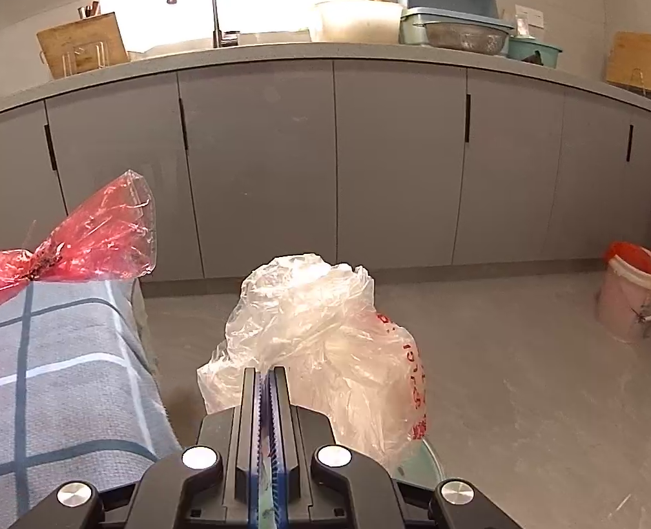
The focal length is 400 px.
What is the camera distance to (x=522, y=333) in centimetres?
112.7

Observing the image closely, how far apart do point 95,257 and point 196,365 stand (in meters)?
0.925

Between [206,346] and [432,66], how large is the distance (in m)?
1.034

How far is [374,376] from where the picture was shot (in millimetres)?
136

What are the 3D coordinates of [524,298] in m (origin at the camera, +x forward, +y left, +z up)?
(1.297, -0.718, -0.112)

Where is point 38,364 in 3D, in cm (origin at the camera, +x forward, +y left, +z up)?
(27.7, 25.0, -8.8)

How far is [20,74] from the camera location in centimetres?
125.5

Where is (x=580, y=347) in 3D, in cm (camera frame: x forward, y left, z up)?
(105.3, -82.0, -24.4)

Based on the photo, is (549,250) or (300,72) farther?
(549,250)

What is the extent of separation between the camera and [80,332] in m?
0.324

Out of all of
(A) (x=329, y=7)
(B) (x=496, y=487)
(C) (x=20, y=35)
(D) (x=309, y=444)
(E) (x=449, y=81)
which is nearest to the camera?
(D) (x=309, y=444)

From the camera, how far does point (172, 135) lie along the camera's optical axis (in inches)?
40.31

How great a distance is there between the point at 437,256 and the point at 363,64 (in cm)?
66.0

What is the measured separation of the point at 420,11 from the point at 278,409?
4.583ft

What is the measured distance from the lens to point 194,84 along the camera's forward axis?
3.173ft

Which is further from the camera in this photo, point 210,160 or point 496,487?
point 210,160

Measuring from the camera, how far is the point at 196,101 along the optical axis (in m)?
0.990

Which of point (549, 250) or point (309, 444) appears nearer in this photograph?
point (309, 444)

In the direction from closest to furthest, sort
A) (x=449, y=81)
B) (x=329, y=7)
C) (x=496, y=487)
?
(x=496, y=487) < (x=329, y=7) < (x=449, y=81)

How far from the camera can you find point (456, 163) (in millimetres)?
1169

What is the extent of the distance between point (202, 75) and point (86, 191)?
50.4 cm

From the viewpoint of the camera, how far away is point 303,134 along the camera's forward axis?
107.7 cm

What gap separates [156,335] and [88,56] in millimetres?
1126
